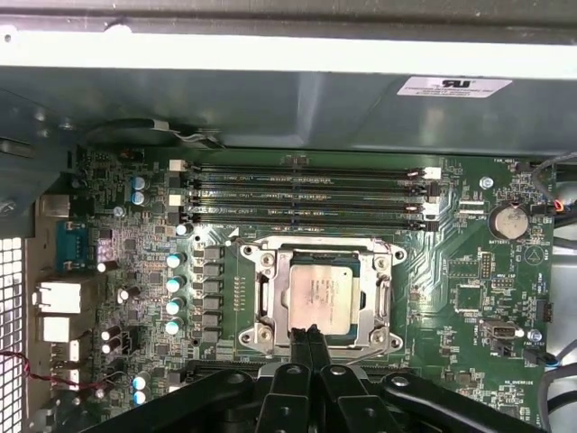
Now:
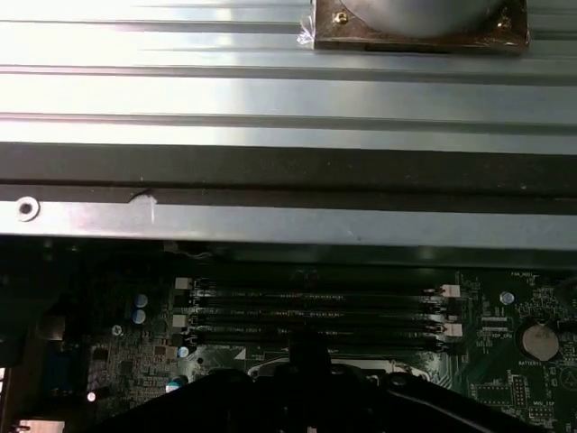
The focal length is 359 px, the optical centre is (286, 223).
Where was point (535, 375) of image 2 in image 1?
[502, 252]
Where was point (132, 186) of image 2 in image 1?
[106, 15]
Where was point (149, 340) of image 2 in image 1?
[149, 220]
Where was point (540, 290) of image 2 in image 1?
[519, 175]
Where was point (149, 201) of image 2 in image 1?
[123, 30]
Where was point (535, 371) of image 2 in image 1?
[503, 248]
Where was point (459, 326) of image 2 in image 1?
[437, 205]
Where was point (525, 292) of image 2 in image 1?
[504, 178]
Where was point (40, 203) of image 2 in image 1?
[20, 33]
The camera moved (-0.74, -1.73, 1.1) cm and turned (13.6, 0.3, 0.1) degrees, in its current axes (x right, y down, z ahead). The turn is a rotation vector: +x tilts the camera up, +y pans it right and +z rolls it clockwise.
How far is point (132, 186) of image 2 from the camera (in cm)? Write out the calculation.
Same point in image 1: (106, 15)
Lens distortion: small
Without the rotation = (106, 15) rotated by (-13.6, -0.3, -0.1) degrees = (121, 117)
Shift in y = 117 - 186 = -69 px
Pixels from centre = 117 - 223 = -106 px
Depth = (focal length · move down - pixels from centre · move ahead) / shift = (359 · (-1.73) - (-106) · 1.1) / (-69) = (-621.07 - (-116.6)) / (-69) = -504.47 / (-69) = 7.3 cm
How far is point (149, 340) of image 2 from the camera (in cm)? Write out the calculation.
Same point in image 1: (149, 220)
Lens distortion: small
Without the rotation = (149, 220) rotated by (-13.6, -0.3, -0.1) degrees = (143, 307)
Shift in y = 307 - 340 = -33 px
Pixels from centre = 307 - 223 = 84 px
Depth = (focal length · move down - pixels from centre · move ahead) / shift = (359 · (-1.73) - 84 · 1.1) / (-33) = (-621.07 - 92.4) / (-33) = -713.47 / (-33) = 21.6 cm
